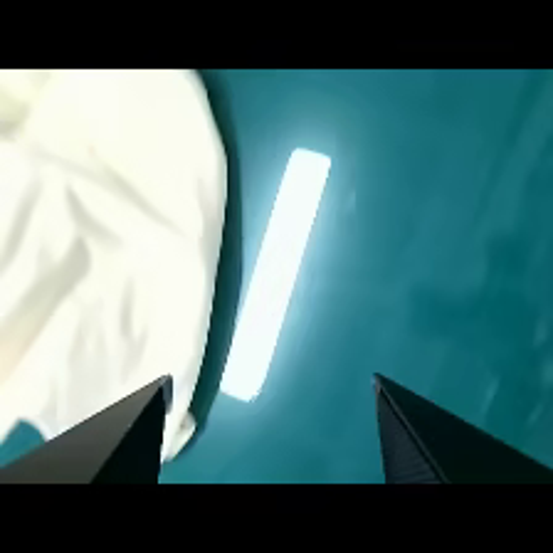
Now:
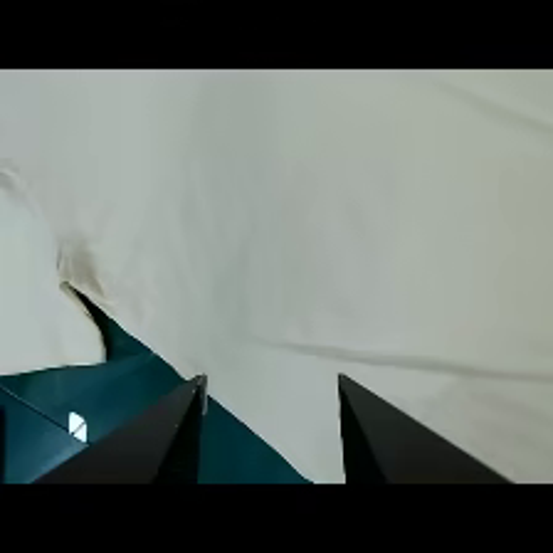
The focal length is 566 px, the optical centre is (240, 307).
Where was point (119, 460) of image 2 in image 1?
on the gripper
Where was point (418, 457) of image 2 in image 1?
on the gripper
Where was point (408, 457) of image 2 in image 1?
on the gripper
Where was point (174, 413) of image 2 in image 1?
on the gripper
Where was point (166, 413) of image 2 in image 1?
on the gripper
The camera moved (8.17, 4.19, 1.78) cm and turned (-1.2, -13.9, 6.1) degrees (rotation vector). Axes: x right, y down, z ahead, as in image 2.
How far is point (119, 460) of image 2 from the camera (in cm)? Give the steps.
In image 1: it moves with the camera, so can't triangulate
Depth by eye ≈ 11.3 cm
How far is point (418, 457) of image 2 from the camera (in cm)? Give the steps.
In image 1: it moves with the camera, so can't triangulate
Depth by eye ≈ 11.2 cm
